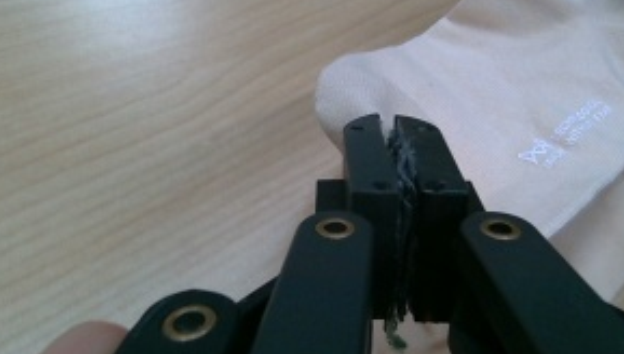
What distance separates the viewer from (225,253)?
0.160 meters

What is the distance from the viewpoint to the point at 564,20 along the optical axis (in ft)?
0.542

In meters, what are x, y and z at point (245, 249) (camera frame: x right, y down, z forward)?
(-0.022, 0.024, 0.162)

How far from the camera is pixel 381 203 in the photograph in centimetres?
8.3

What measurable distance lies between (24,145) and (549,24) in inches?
7.75

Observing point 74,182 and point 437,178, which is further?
point 74,182

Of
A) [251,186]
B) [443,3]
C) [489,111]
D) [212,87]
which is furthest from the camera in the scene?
[443,3]

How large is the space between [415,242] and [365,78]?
0.214ft

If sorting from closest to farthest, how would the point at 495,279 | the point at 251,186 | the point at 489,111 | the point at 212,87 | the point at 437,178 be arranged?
the point at 495,279
the point at 437,178
the point at 489,111
the point at 251,186
the point at 212,87

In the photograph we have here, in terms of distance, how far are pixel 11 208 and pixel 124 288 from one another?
48mm

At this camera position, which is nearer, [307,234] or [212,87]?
[307,234]

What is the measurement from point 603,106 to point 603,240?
0.193ft

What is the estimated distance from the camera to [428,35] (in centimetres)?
17.0

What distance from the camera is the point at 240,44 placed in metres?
0.215

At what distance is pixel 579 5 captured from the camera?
0.166 metres

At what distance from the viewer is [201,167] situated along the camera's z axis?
0.582 feet

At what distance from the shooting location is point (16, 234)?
0.513 ft

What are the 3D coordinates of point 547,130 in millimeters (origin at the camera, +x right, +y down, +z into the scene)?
(74, -14, 141)

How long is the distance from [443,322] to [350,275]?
0.099ft

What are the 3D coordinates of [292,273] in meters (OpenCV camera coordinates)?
(-0.003, 0.013, 0.066)

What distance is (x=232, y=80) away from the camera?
202mm

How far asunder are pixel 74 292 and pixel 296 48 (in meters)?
0.134

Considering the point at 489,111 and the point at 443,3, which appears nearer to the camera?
the point at 489,111
